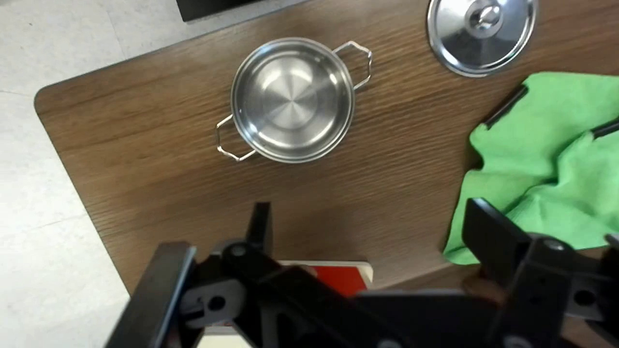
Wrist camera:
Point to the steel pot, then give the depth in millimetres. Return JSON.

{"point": [292, 100], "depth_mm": 305}

